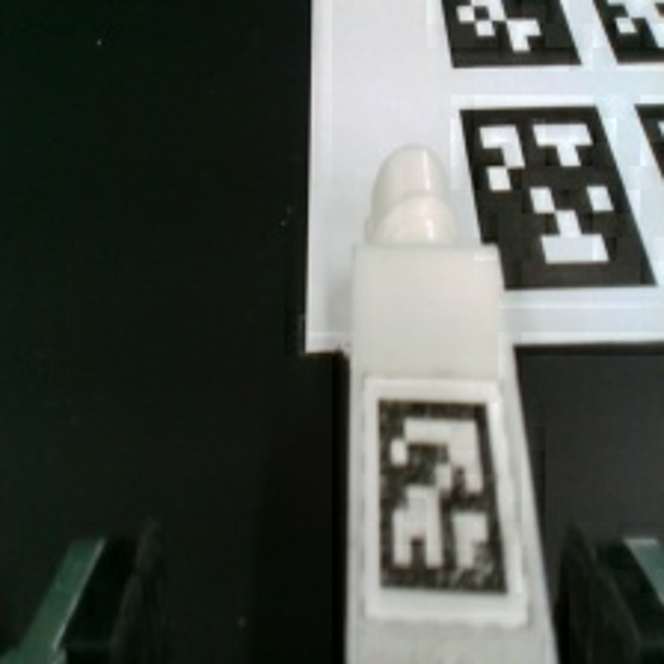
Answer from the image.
The spot at pixel (626,152) appears at a camera distance of 15.4 centimetres.
In camera coordinates, the marker board located at (386,90) has a depth of 16.9 centimetres.
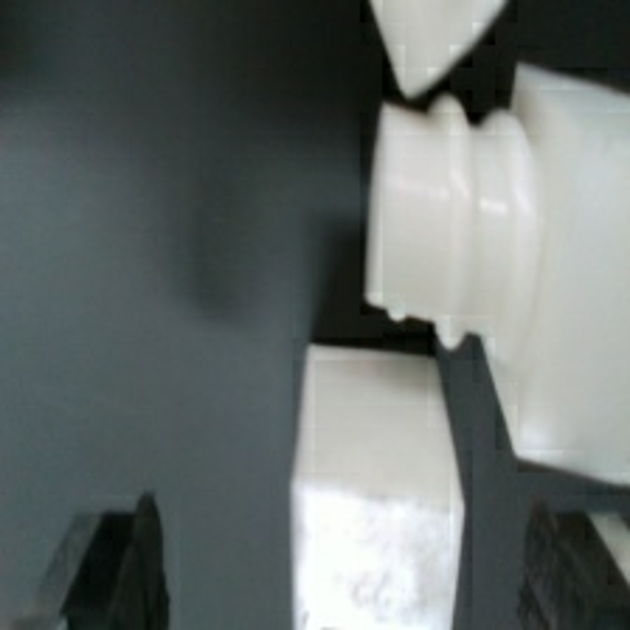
The white leg located at (381,493) appears at a camera distance of 7.9 centimetres.
In camera coordinates, the spot at pixel (158,153) has a depth of 9.7 centimetres.
